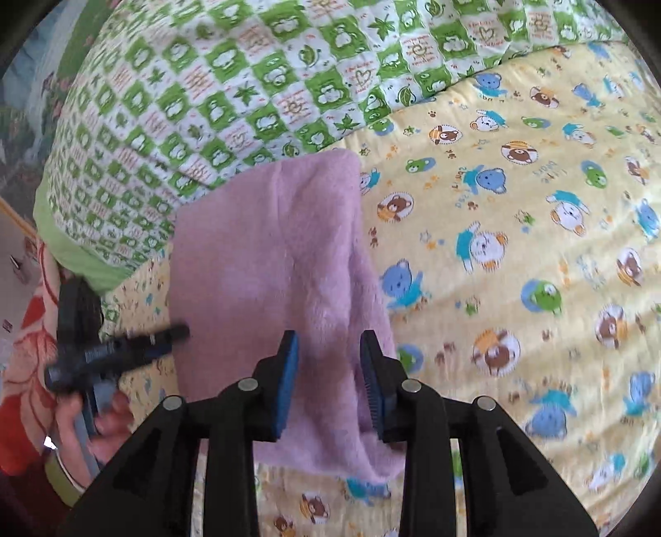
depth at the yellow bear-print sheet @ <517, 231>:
13.2cm.
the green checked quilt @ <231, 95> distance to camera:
21.0cm.
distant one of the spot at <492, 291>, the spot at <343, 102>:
The spot at <343, 102>.
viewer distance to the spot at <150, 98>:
18.8cm.
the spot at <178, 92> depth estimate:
19.4cm.
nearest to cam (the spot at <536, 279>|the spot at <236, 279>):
The spot at <536, 279>.
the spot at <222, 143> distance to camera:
26.0cm.
